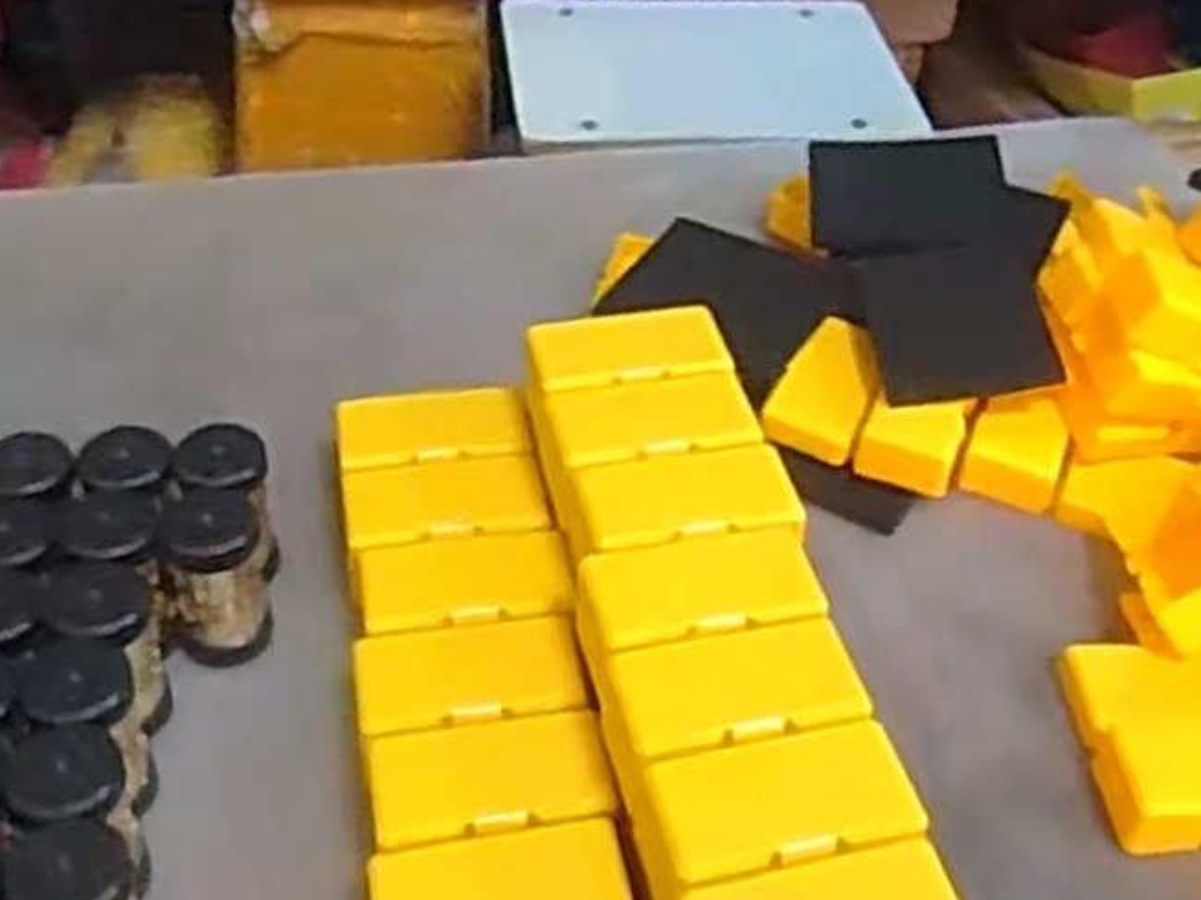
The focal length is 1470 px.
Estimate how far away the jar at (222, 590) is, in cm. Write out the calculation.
Edges: (213, 490), (219, 667)
Actual size: about 6.8 cm
Size in pixels = sqrt((219 - 213)^2 + (667 - 490)^2) = 177 px
Depth = focal length * actual size / size in pixels = 1470 * 6.8 / 177 = 56.5 cm
